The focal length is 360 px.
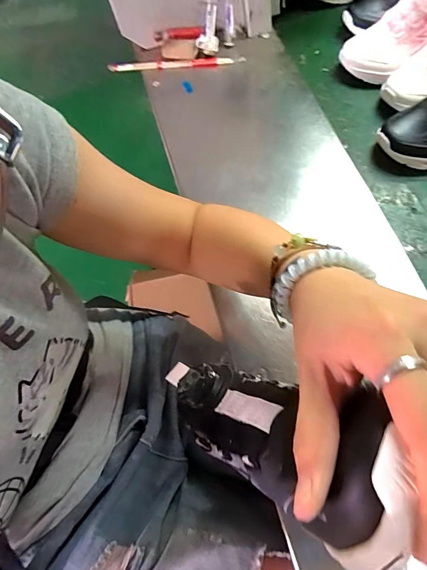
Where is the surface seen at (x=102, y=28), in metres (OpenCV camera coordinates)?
(-0.166, -0.402, 0.619)

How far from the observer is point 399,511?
10.9 centimetres

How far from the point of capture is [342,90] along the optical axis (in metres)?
0.584

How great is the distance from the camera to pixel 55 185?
0.802 feet

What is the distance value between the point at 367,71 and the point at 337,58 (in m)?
0.061

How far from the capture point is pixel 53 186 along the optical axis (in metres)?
0.244

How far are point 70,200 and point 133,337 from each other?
11.13 inches

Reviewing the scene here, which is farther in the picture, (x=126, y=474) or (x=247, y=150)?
(x=247, y=150)

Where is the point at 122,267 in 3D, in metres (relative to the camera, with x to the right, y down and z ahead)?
(-0.296, -0.056, 1.305)

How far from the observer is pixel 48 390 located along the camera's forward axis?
0.960ft

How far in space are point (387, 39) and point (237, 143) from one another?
0.924 feet

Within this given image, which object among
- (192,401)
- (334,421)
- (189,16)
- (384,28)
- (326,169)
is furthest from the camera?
(189,16)

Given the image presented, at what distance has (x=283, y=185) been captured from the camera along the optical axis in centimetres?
49.4

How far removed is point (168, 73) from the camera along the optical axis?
611 mm

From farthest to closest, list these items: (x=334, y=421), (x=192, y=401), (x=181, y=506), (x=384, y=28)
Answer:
(x=384, y=28)
(x=181, y=506)
(x=192, y=401)
(x=334, y=421)

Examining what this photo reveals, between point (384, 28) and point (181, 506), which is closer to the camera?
point (181, 506)

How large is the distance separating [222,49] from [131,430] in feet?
1.930

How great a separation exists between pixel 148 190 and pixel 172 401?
0.262 metres

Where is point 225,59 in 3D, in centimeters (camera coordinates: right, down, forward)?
(2.7, -36.2, 60.2)

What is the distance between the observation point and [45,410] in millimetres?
295

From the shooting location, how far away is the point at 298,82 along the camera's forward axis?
56.2 cm

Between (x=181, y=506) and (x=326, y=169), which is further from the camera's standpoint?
(x=326, y=169)

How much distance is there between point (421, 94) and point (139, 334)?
0.536m
